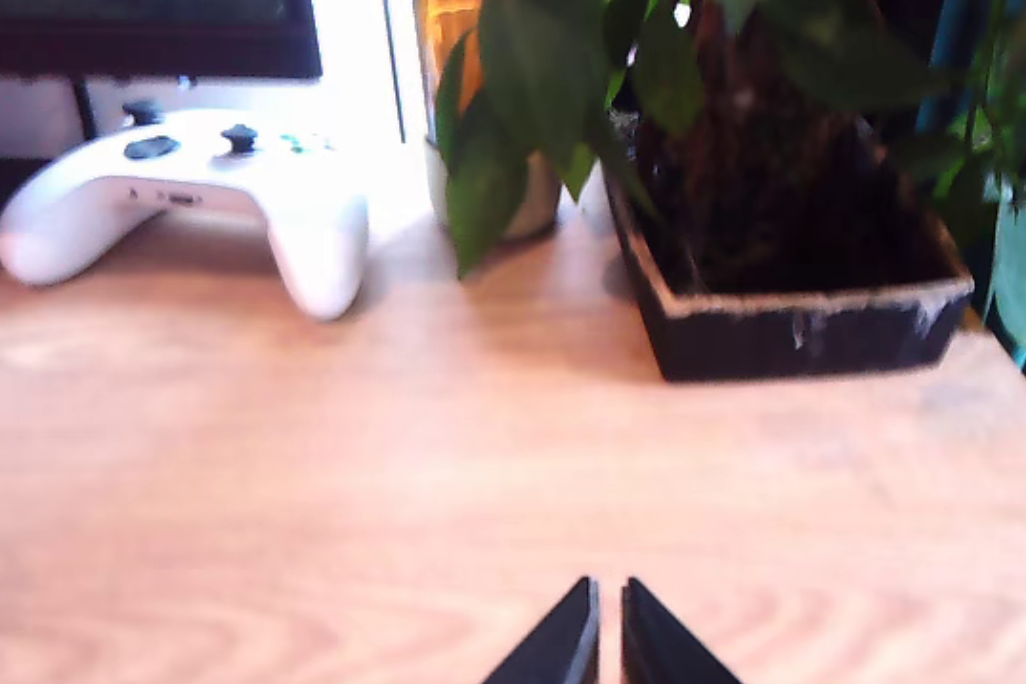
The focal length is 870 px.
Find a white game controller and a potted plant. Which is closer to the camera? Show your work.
White game controller: at (190, 159), depth ~ 36.9 cm
Potted plant: at (725, 83), depth ~ 32.9 cm
Compare the depths: 32.9 < 36.9
Closer: potted plant
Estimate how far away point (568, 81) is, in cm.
28.4
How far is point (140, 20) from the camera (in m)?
0.269
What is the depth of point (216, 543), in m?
0.273
